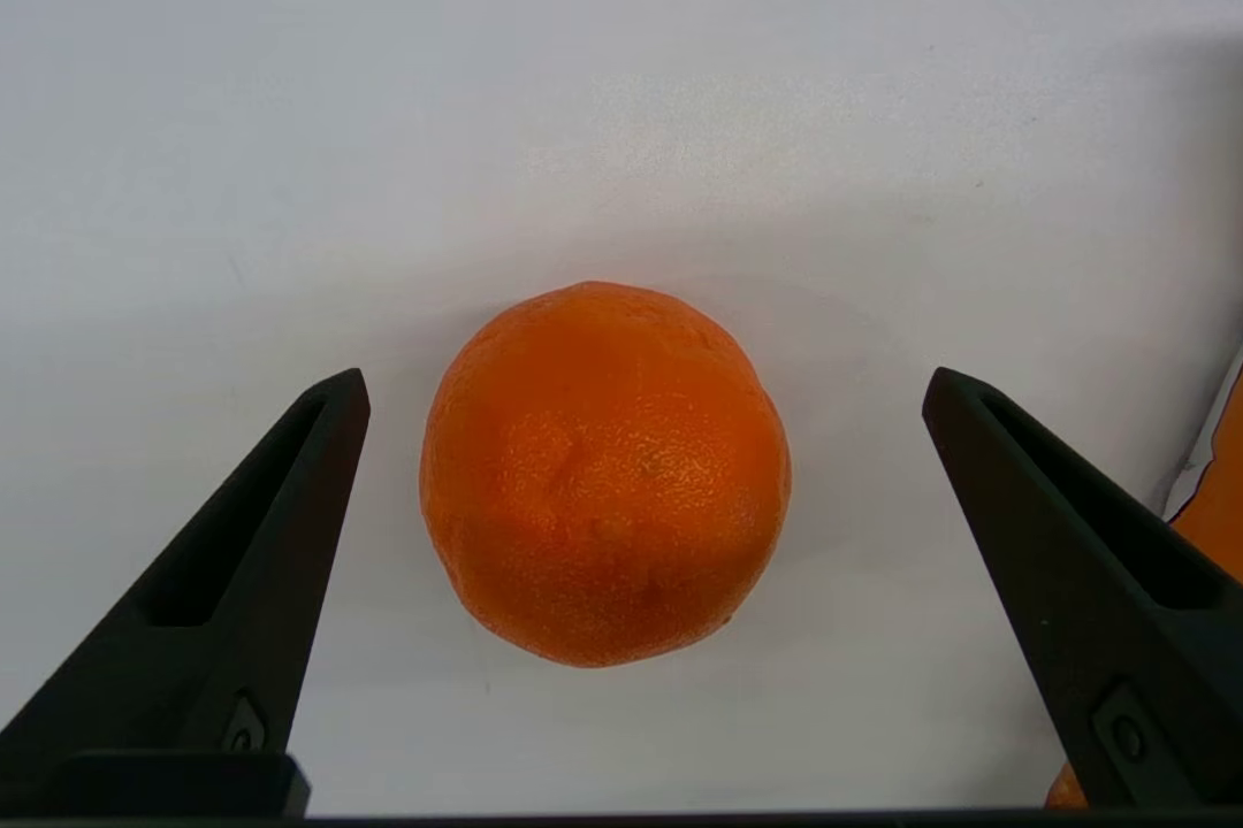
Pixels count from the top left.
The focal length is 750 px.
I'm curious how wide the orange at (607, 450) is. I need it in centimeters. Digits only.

6.5

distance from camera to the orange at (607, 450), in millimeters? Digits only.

118

